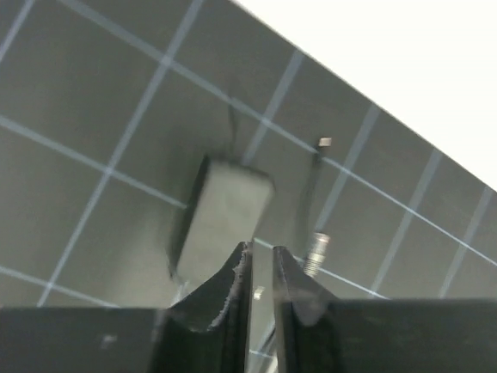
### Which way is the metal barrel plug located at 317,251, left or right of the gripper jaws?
Right

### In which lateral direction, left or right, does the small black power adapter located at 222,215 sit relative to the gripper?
Left

